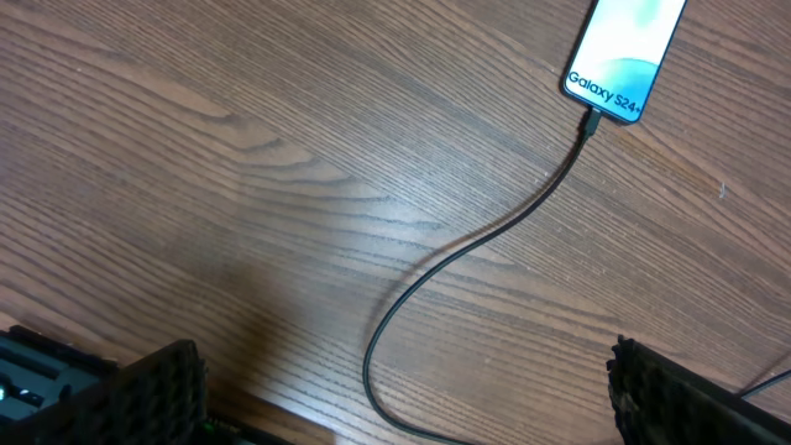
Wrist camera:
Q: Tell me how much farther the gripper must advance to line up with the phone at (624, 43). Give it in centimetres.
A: About 29.9cm
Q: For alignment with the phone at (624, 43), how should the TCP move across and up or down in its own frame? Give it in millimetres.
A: Right by 193mm / up by 60mm
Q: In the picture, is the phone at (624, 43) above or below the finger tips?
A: Above
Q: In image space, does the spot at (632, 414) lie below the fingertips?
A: Yes
